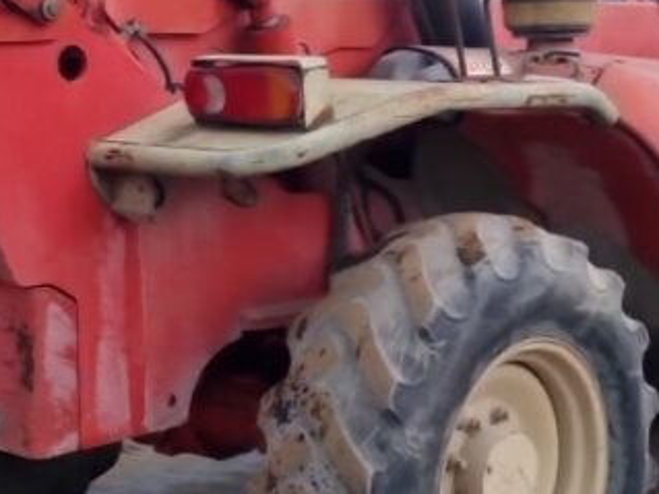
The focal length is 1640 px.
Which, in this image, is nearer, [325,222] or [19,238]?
[19,238]

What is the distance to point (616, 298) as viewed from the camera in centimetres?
362

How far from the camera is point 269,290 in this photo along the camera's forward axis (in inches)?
142

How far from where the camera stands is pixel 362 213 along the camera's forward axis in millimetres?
3887

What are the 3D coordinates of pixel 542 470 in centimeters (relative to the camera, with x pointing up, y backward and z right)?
(-50, -368, 48)

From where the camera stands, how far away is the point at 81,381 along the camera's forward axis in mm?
3253

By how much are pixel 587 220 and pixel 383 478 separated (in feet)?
4.39

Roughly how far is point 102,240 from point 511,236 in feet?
2.80

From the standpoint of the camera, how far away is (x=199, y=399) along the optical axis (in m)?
3.79

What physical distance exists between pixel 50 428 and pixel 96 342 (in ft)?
0.62

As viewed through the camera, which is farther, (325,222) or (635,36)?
(635,36)

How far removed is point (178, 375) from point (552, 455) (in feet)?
2.91

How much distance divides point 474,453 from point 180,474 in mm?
1992

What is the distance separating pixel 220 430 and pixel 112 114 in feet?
2.96

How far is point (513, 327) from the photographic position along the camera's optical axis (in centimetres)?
338

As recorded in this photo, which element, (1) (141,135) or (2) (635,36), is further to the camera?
(2) (635,36)

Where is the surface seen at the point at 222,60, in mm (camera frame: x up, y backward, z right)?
(359, -3151, -207)

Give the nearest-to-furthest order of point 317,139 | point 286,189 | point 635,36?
1. point 317,139
2. point 286,189
3. point 635,36

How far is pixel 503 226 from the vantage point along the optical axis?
3464 millimetres

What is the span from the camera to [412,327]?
3.22 meters

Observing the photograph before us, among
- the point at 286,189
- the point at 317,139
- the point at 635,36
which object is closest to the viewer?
the point at 317,139

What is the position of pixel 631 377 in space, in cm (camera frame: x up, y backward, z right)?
(-29, -367, 67)

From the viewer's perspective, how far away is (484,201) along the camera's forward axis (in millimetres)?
4271
